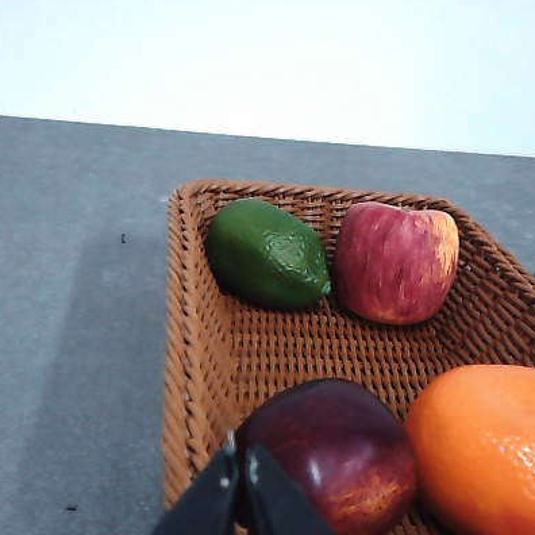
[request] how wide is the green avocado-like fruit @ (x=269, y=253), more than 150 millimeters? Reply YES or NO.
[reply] NO
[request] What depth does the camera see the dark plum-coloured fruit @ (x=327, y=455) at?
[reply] around 200 millimeters
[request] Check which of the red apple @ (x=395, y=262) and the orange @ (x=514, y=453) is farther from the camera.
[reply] the red apple
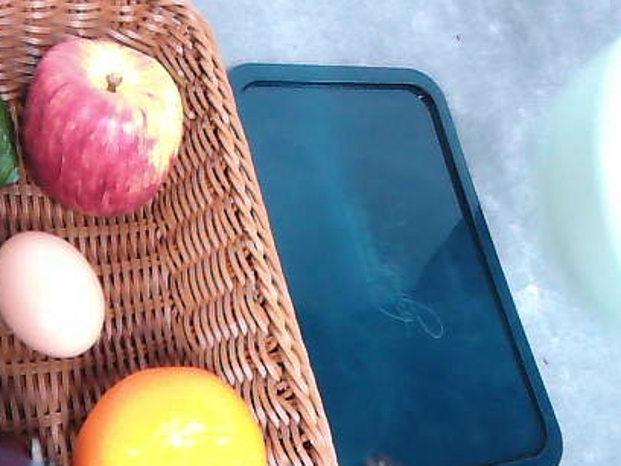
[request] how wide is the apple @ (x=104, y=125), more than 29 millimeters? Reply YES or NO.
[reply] YES
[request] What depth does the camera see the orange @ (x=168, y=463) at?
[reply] around 261 millimeters
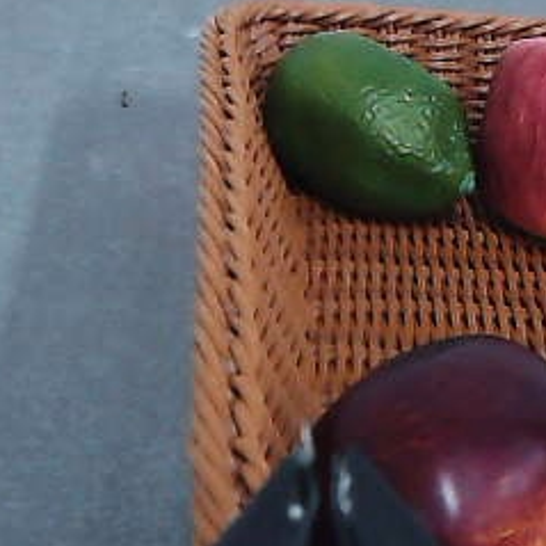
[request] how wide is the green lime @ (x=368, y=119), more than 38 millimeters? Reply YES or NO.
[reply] YES
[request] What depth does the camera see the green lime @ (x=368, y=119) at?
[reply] around 348 millimeters
